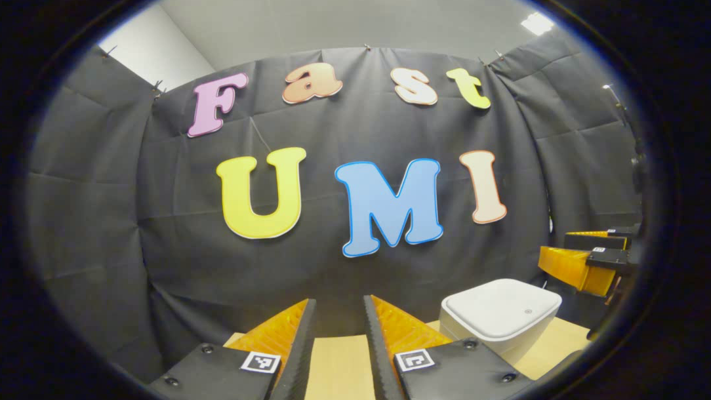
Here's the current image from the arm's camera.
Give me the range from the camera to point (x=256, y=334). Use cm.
~7.8 cm
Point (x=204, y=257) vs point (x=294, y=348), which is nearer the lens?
point (x=294, y=348)
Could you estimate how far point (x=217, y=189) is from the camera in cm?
~45.9 cm
